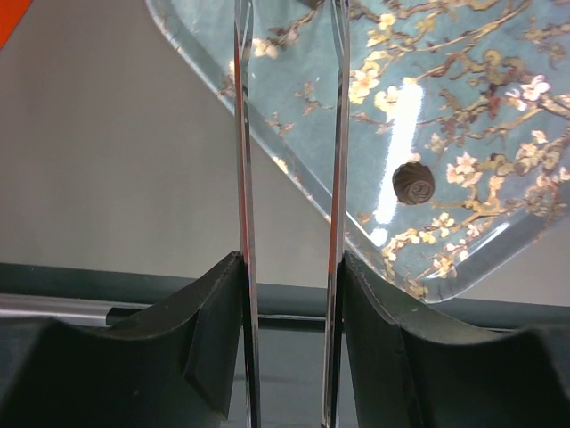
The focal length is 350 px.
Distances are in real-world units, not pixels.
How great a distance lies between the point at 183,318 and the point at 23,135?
218 mm

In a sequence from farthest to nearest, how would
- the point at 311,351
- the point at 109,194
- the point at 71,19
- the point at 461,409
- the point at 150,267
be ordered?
the point at 311,351
the point at 150,267
the point at 109,194
the point at 71,19
the point at 461,409

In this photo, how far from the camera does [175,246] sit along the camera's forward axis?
0.836 ft

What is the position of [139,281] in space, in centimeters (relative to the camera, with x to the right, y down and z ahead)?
(-11.5, 5.1, 26.6)

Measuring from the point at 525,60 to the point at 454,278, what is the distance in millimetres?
159

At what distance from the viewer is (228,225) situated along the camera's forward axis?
252mm

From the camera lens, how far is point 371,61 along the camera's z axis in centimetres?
21.6

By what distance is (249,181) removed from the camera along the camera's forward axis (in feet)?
0.79

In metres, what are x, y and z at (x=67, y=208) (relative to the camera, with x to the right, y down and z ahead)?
(-0.155, -0.004, 0.240)

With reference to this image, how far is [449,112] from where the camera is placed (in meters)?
0.23

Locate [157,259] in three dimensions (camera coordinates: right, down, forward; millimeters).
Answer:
(-98, 34, 258)

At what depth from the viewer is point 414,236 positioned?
0.857ft

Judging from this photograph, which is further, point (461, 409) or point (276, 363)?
point (276, 363)

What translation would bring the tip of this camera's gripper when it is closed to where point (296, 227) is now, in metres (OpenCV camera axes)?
(0.004, -0.009, 0.106)

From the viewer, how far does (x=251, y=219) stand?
25.1 centimetres

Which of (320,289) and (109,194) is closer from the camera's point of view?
(109,194)

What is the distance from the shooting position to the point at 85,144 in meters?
0.23

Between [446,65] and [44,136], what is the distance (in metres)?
0.26

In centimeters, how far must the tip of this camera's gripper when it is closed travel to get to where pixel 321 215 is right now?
10.6

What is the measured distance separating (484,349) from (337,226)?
21.0 cm

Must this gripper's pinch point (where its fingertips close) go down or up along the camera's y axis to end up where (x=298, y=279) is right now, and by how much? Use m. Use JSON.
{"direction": "down", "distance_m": 0.031}

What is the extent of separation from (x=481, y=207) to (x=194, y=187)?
0.21 meters

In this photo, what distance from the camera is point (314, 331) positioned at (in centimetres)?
28.9

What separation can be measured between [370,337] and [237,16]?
0.637 ft

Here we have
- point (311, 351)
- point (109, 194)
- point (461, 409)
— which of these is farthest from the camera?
point (311, 351)

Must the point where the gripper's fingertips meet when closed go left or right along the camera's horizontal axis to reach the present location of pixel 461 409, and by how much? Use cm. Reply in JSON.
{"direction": "right", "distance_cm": 2.3}

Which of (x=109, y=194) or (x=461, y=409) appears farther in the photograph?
(x=109, y=194)
